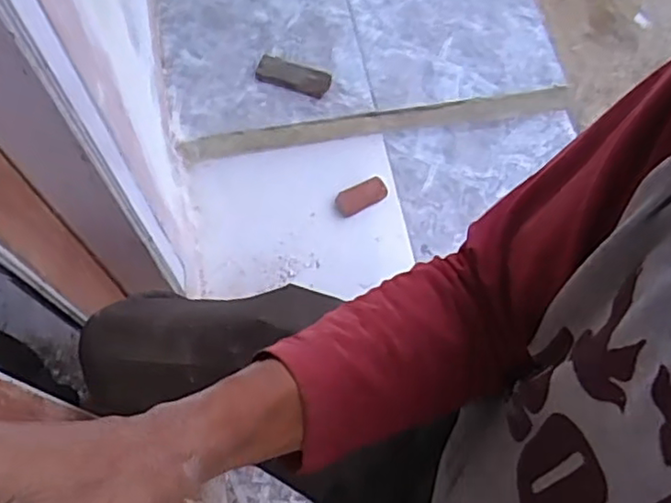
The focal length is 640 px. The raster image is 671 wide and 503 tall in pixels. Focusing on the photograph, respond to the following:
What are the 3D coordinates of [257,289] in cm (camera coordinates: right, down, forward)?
(-14.4, 7.0, 117.3)

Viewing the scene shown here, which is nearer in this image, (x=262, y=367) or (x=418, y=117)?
(x=262, y=367)

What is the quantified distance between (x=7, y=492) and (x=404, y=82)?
1157 mm

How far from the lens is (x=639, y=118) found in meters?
0.30

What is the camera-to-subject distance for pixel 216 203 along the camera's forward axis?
4.016 feet

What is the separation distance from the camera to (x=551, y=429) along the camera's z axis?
331 millimetres

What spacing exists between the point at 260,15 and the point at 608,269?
3.896 feet

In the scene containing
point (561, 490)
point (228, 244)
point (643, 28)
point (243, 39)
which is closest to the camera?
point (561, 490)

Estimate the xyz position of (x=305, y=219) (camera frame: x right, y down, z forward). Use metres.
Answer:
(-0.058, -0.061, 1.220)

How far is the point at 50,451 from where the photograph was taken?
25.8cm

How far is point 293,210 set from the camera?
4.015 feet

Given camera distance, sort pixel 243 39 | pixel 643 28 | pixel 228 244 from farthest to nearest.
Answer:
pixel 643 28, pixel 243 39, pixel 228 244

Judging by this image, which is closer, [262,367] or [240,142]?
[262,367]

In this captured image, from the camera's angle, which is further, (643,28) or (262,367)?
(643,28)

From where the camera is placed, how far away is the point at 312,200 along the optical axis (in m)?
1.23

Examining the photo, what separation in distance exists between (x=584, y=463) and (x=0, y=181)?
0.51m

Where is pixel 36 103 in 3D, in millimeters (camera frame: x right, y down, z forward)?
(-237, -118, 500)

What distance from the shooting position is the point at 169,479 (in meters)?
0.28

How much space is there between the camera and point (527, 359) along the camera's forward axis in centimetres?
39.4

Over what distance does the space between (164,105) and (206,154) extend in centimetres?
12.1

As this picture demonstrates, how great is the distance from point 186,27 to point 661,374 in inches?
49.35

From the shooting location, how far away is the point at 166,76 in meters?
1.25

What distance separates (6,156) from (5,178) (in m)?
0.02
